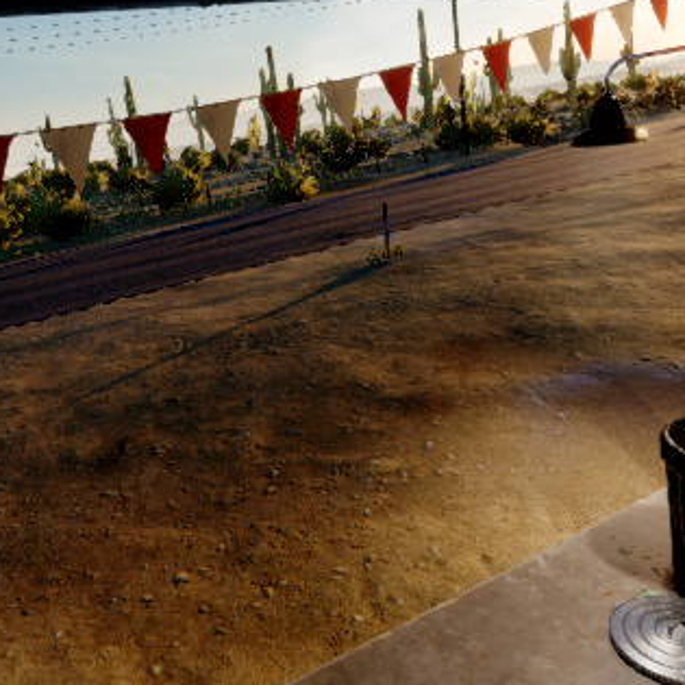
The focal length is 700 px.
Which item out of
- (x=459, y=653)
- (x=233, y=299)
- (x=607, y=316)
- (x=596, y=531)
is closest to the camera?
(x=459, y=653)

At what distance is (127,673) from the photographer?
429 cm

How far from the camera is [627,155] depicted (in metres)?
23.2

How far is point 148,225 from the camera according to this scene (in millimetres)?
23853

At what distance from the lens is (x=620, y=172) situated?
19483 mm

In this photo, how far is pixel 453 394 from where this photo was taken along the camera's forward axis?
754 centimetres

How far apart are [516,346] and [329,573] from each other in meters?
4.53

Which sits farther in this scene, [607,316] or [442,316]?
[442,316]

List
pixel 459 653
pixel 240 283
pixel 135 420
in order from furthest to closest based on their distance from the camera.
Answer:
pixel 240 283 > pixel 135 420 > pixel 459 653

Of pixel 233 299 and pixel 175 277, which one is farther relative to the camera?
pixel 175 277

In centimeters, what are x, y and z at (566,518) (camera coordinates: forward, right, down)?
(554, 162, 126)

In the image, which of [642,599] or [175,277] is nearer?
[642,599]

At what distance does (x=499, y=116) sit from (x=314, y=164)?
35279 mm

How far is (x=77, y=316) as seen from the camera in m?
12.0

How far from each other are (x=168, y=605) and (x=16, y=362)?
250 inches

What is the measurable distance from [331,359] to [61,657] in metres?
4.87

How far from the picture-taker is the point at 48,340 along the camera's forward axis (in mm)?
10706

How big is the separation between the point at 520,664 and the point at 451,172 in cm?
2370

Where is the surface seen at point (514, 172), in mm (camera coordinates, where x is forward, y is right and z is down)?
(22924, 5493, -5629)

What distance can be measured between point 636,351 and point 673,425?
167 inches

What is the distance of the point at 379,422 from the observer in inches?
279

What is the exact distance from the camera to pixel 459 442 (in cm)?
666

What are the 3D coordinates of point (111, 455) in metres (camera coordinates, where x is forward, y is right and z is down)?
(6.92, -2.33, 1.11)
